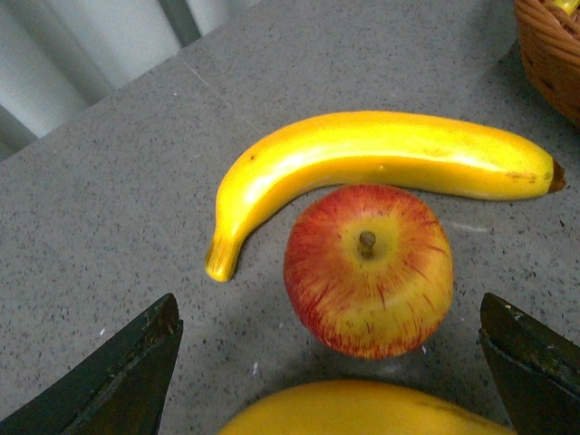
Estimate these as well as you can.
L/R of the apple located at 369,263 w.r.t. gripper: Right
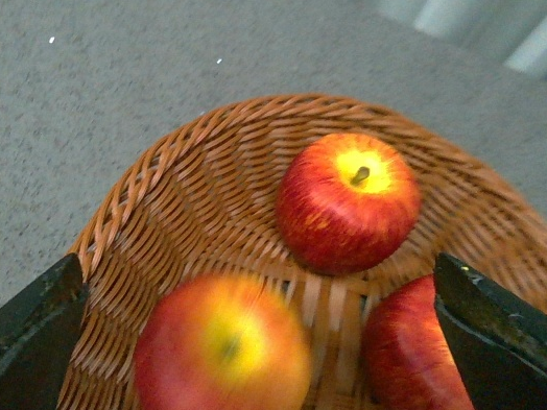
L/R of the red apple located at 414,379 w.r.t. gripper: Right
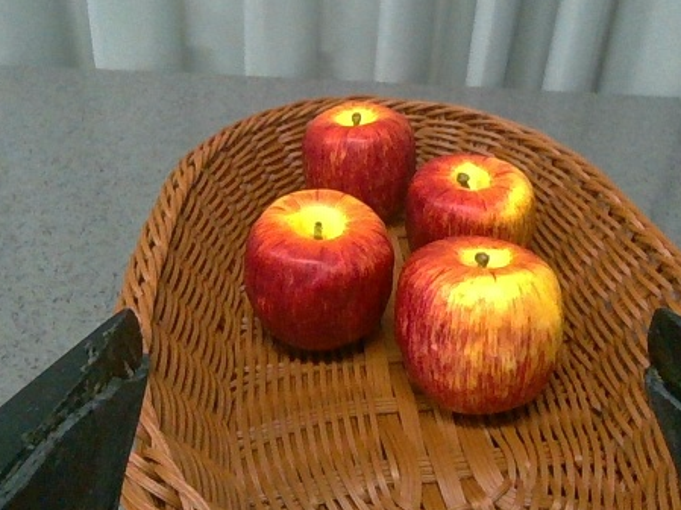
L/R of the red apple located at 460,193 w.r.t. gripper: Right
